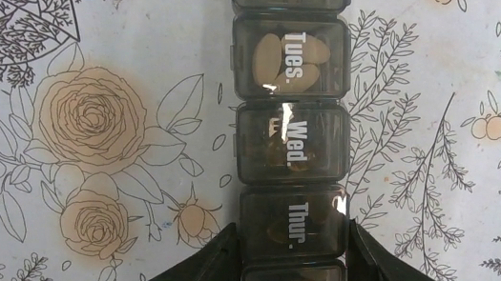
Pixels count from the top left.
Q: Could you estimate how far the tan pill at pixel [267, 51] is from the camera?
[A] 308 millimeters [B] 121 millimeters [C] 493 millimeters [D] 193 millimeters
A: B
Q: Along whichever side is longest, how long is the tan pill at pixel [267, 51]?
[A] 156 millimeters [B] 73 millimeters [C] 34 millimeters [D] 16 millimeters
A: D
